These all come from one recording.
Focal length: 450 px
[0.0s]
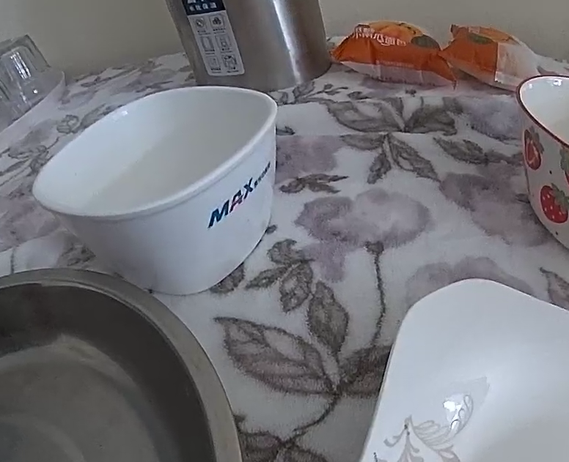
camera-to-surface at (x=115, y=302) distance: 16.2 cm
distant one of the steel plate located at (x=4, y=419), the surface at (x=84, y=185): the surface at (x=84, y=185)
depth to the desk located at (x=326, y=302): 19.0 cm
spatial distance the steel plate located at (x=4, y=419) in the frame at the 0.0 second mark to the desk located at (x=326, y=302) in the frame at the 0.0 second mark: 15.6 cm
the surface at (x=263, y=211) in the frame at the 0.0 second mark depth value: 21.5 cm
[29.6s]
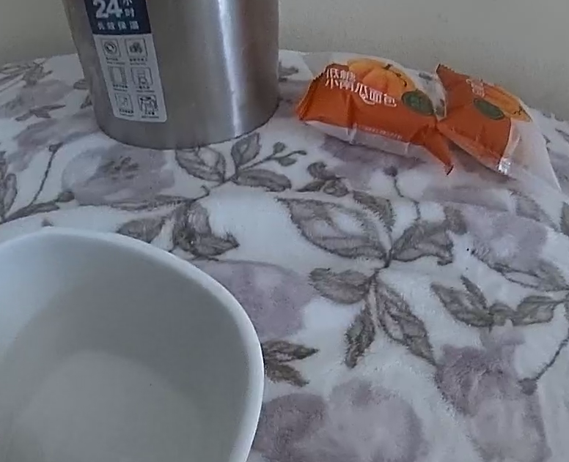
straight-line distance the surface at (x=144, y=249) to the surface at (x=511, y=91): 41.1 cm
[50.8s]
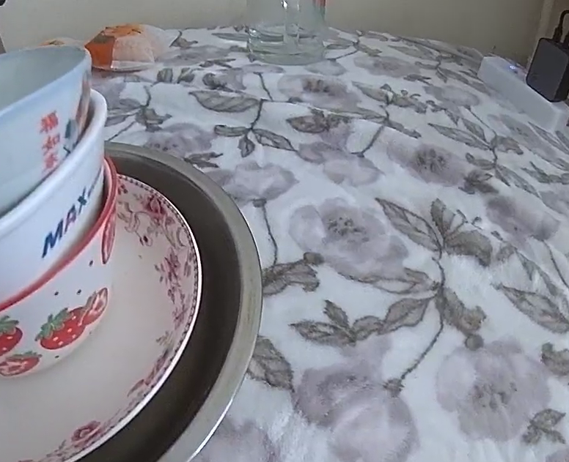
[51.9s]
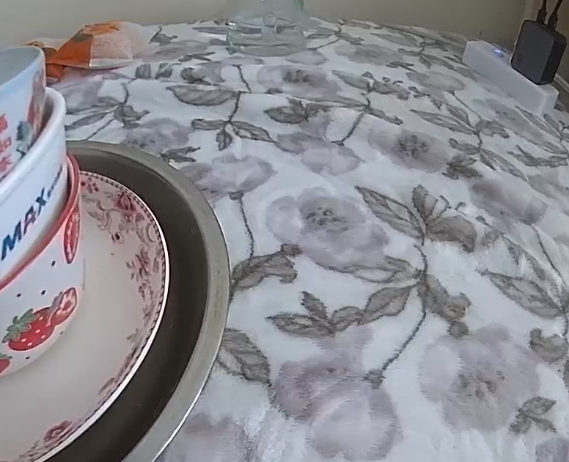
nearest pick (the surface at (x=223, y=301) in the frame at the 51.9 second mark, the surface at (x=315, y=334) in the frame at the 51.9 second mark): the surface at (x=223, y=301) in the frame at the 51.9 second mark
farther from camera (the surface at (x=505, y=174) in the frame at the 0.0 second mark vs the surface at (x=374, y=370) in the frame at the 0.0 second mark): the surface at (x=505, y=174) in the frame at the 0.0 second mark
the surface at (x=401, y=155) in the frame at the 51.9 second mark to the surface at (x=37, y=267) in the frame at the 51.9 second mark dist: 26.6 cm
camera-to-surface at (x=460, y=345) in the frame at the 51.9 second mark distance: 22.7 cm
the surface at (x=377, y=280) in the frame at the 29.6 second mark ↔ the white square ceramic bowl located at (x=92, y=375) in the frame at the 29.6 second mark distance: 13.1 cm
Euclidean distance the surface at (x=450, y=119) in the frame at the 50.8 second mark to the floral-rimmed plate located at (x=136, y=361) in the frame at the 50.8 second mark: 36.6 cm
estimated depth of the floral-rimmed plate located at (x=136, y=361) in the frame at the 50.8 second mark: 17.4 cm
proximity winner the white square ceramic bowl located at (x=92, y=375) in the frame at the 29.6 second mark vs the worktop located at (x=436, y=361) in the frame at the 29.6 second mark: the white square ceramic bowl
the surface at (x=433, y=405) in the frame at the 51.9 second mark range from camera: 20.1 cm
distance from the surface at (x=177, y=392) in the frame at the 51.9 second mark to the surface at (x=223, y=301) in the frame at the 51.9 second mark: 4.0 cm
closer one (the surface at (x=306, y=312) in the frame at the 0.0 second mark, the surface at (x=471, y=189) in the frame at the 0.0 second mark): the surface at (x=306, y=312) in the frame at the 0.0 second mark
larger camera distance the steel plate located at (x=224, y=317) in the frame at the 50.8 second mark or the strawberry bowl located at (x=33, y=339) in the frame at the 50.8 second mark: the steel plate
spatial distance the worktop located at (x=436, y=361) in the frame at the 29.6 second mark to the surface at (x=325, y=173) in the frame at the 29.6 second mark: 12.3 cm
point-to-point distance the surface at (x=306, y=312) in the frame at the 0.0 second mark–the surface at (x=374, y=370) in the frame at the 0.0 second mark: 3.9 cm
